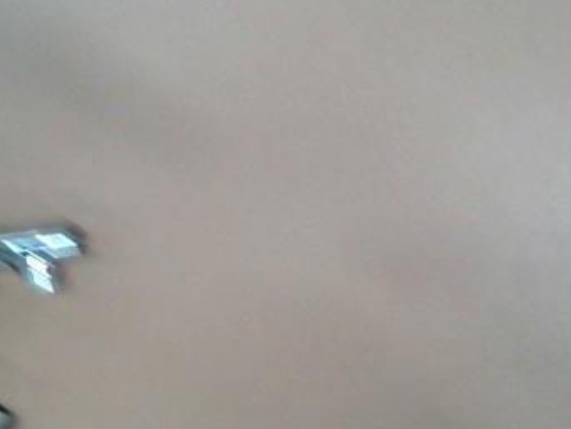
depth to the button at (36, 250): 40.1 cm
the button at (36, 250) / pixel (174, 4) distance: 17.1 cm
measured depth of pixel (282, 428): 43.6 cm
